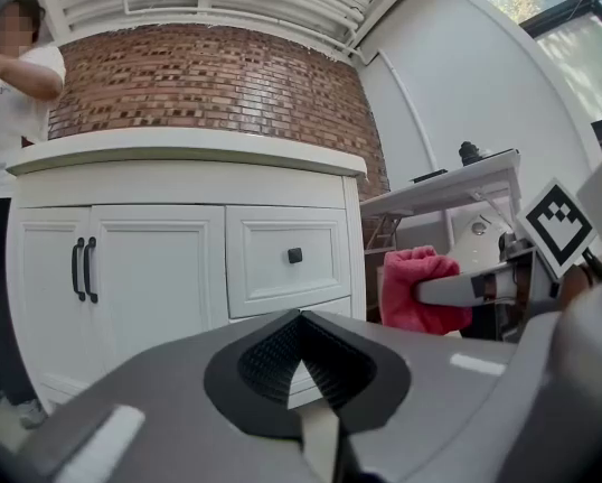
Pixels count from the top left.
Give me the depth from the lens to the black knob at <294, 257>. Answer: The camera is separated from the black knob at <294, 257> by 35.2 cm.
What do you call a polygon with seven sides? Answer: A heptagon
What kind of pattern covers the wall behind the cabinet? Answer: Brick
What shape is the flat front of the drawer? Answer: Rectangle
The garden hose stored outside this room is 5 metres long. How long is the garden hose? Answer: The garden hose is 5 metres long.
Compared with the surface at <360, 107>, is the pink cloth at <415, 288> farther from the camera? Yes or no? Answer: No.
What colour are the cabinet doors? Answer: White
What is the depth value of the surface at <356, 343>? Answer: From where the picture was taken, the surface at <356, 343> is about 6.9 cm away.
